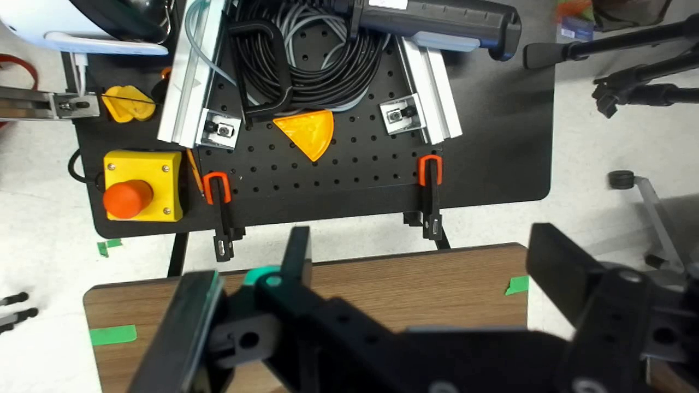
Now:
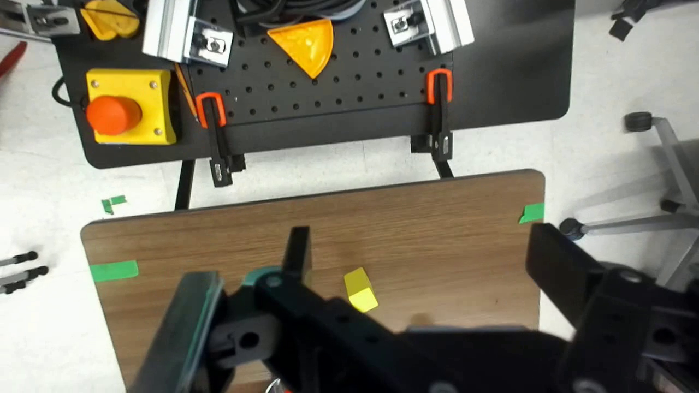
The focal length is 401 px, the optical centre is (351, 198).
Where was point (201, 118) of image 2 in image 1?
[207, 195]
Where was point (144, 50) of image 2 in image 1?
[159, 136]
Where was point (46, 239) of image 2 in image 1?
[38, 280]
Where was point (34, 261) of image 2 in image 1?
[24, 303]
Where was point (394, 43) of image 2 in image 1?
[389, 131]
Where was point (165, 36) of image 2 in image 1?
[179, 124]
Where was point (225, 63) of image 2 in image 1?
[232, 146]
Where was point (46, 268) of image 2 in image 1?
[35, 310]
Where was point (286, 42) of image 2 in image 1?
[289, 128]
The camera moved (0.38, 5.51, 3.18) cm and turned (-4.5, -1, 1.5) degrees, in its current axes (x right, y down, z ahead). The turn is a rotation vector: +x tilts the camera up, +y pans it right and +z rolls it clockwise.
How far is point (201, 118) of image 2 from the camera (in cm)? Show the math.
Same point in image 1: (207, 195)
Lens distortion: small
Without the rotation = (207, 195) rotated by (4.5, 1, -1.5) degrees = (214, 167)
Disparity in y = 167 - 118 = 49 px
Pixels from centre = 167 - 198 = -31 px
Depth = (focal length * move down - pixels from centre * move ahead) / disparity = (401 * 5.51 - (-31) * 3.18) / 49 = (2209.51 - (-98.58)) / 49 = 2308.09 / 49 = 47.1 cm
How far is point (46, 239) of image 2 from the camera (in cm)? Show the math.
Same point in image 1: (38, 280)
Lens distortion: small
Without the rotation = (38, 280) rotated by (4.5, 1, -1.5) degrees = (55, 255)
Disparity in y = 255 - 239 = 16 px
Pixels from centre = 255 - 198 = 57 px
Depth = (focal length * move down - pixels from centre * move ahead) / disparity = (401 * 5.51 - 57 * 3.18) / 16 = (2209.51 - 181.26) / 16 = 2028.25 / 16 = 126.8 cm
